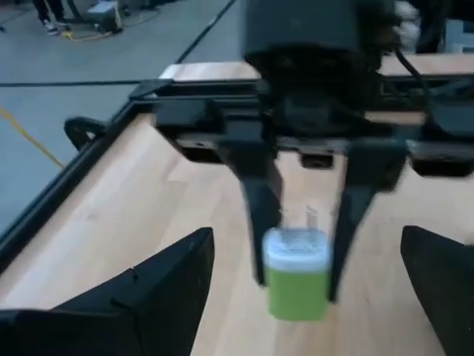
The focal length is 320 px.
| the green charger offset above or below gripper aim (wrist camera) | Down 0.023 m. |
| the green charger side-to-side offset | Left 0.001 m. |
